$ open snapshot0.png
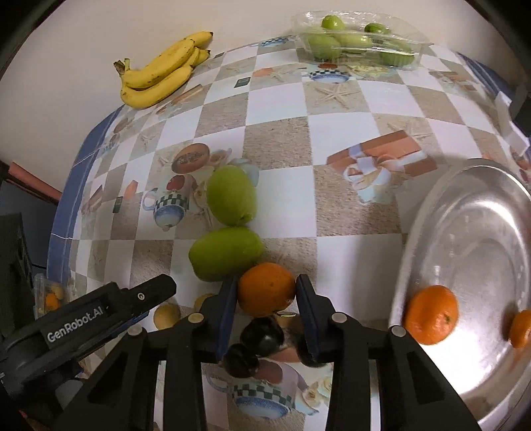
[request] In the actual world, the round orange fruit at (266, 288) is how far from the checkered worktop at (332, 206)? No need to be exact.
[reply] About 83 mm apart.
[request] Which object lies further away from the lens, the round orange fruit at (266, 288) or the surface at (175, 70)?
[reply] The surface at (175, 70), by depth.
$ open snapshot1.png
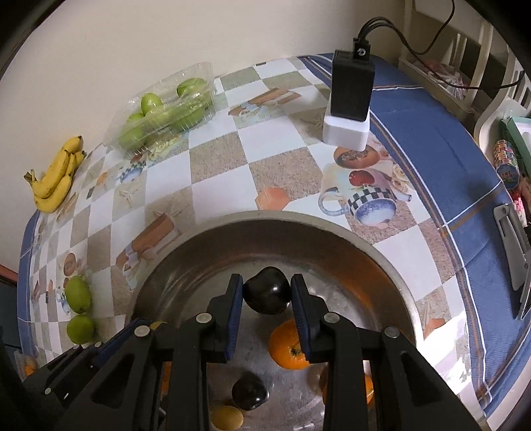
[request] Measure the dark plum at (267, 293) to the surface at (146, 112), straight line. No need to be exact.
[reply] It comes to 348 mm.
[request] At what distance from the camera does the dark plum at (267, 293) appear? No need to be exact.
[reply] Its depth is about 112 mm.
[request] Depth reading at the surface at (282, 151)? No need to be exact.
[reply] Approximately 209 mm.
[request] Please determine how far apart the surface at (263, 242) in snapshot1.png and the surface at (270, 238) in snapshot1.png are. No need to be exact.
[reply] 7 mm
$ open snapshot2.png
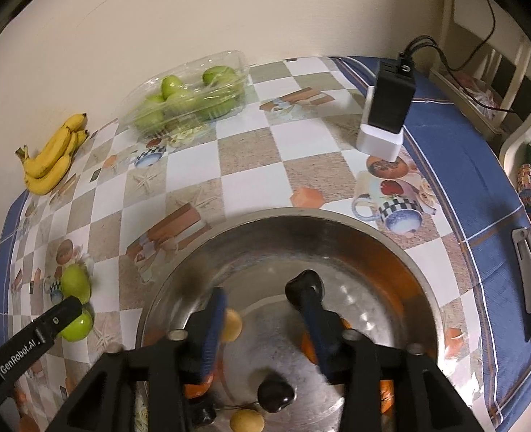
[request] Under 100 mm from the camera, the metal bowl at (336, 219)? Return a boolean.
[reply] false
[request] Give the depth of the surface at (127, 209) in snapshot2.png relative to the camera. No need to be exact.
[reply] It's 235 mm away.
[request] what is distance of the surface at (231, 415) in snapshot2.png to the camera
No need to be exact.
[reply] Roughly 126 mm.
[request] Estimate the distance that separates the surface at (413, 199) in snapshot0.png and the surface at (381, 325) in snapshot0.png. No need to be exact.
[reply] About 101 mm apart.
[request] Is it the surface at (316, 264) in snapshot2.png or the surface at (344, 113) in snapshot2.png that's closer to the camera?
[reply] The surface at (316, 264) in snapshot2.png sits closer.
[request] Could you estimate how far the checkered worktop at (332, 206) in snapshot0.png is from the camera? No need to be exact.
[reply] Its depth is about 151 mm.
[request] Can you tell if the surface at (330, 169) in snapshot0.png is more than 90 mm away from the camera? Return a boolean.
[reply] true
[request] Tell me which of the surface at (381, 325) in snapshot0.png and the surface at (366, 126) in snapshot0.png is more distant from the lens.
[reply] The surface at (366, 126) in snapshot0.png is the farther one.
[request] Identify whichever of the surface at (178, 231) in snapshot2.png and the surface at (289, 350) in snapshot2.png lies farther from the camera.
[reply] The surface at (178, 231) in snapshot2.png is further.
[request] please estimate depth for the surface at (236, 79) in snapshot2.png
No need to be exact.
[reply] Somewhere near 234 mm.
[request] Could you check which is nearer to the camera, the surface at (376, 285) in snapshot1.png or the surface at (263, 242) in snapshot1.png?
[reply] The surface at (376, 285) in snapshot1.png sits closer.
